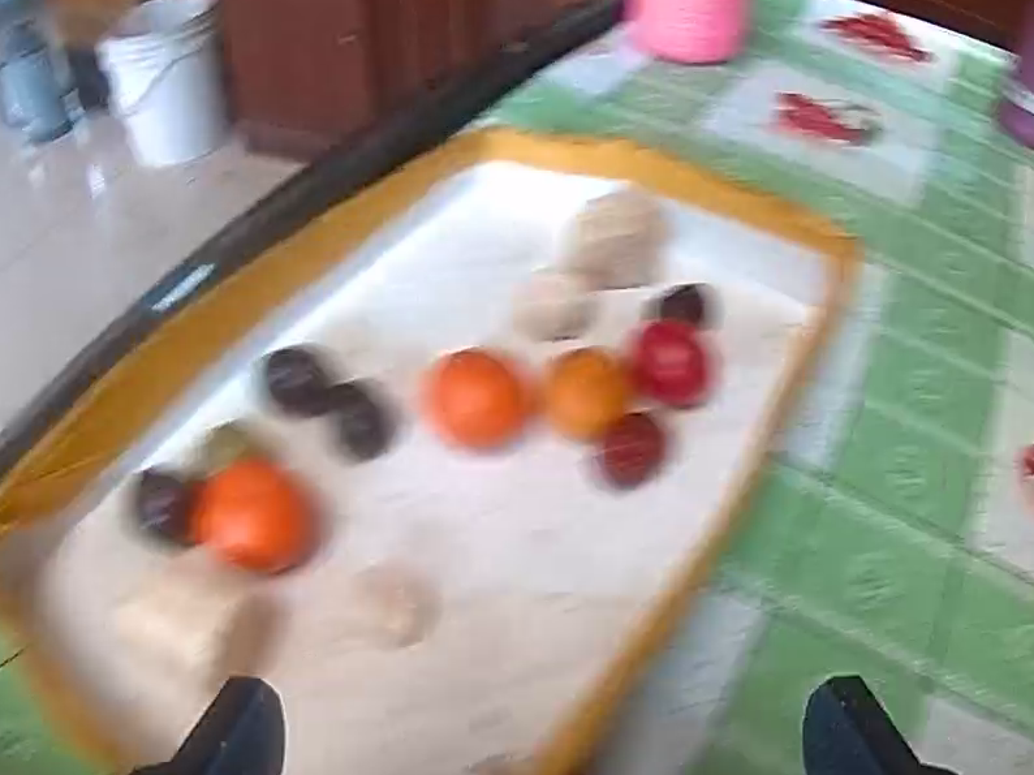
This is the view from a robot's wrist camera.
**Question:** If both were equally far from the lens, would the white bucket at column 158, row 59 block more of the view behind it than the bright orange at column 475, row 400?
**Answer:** yes

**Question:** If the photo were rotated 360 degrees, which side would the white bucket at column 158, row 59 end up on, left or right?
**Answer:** left

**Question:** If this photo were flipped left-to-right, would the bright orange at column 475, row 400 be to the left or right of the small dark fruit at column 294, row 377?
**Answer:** left

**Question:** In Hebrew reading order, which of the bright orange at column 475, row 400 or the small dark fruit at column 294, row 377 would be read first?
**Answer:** the bright orange

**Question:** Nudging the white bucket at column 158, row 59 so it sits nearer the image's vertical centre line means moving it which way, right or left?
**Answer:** right

